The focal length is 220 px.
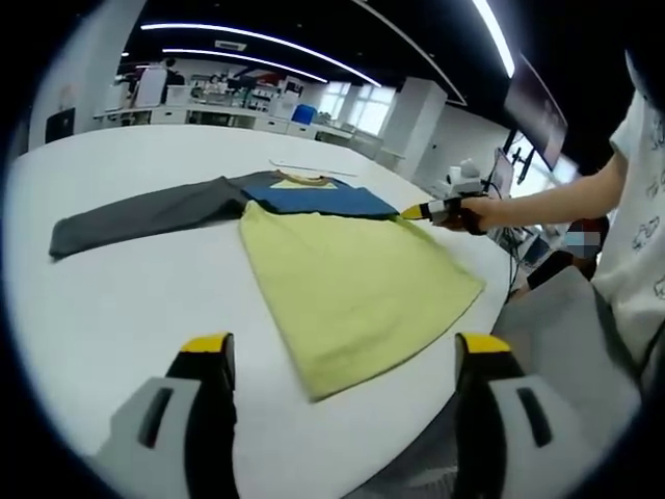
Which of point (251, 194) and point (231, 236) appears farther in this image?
point (251, 194)

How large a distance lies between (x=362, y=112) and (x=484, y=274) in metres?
6.566

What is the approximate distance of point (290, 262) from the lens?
23.5 cm

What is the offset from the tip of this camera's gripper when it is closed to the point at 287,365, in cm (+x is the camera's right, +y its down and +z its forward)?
(-3.8, 3.7, 1.5)

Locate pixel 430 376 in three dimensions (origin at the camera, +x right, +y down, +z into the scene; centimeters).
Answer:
(8.3, 12.3, 16.6)

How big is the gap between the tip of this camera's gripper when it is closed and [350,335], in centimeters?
6.5

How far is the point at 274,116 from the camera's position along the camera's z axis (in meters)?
2.187

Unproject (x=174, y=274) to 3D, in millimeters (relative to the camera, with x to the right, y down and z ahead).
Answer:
(-156, 28, 157)

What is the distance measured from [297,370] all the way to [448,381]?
0.473 feet

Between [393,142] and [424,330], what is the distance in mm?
4947

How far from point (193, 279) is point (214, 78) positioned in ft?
21.876

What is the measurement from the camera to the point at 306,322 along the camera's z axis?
6.95 inches

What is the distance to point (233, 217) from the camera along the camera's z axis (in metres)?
0.267

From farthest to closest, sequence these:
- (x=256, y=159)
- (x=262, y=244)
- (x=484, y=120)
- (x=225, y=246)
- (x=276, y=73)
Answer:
(x=276, y=73) → (x=484, y=120) → (x=256, y=159) → (x=262, y=244) → (x=225, y=246)

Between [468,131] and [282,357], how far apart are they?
5844 mm

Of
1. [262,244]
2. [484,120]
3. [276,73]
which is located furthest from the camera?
[276,73]

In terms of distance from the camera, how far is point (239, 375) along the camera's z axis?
0.384 ft

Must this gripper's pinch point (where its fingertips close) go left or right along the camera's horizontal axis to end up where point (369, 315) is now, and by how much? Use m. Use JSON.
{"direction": "right", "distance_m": 0.030}

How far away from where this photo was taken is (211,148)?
0.498 meters

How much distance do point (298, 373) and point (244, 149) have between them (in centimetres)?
63.9

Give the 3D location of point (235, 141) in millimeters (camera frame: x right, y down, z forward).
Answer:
(-368, -354, 630)

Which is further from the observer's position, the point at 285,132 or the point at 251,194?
the point at 285,132

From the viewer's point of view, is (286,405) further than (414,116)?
No

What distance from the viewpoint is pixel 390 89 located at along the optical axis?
4.929 metres

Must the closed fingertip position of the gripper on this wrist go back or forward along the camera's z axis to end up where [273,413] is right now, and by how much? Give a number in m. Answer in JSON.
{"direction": "back", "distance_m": 0.020}

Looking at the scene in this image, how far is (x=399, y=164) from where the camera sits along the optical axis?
14.385 feet

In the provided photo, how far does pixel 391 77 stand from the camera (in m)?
4.466
